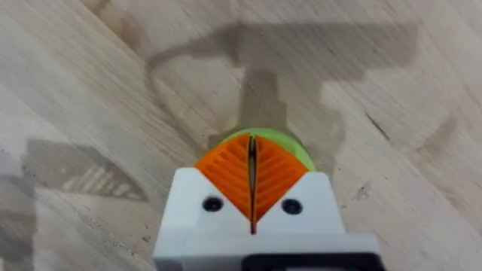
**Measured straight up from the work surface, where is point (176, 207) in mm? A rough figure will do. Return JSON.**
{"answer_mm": 116}

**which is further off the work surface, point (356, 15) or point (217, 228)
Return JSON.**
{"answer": "point (217, 228)"}

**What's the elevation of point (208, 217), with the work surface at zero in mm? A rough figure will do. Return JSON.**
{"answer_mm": 120}

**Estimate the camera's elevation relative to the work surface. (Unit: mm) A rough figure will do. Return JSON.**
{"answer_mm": 212}

